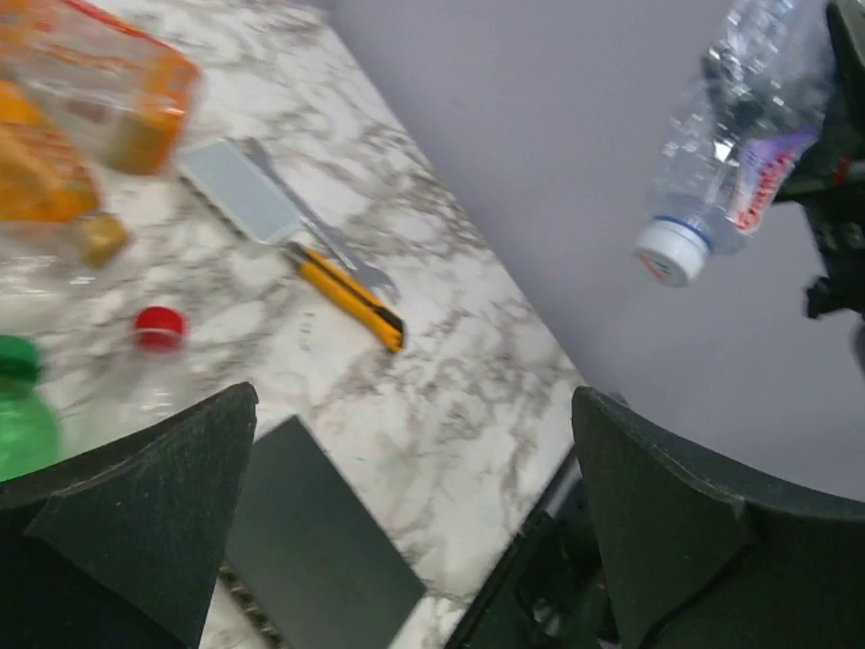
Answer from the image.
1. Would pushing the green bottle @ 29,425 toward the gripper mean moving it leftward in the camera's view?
No.
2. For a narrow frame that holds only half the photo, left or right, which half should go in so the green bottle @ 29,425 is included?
Left.
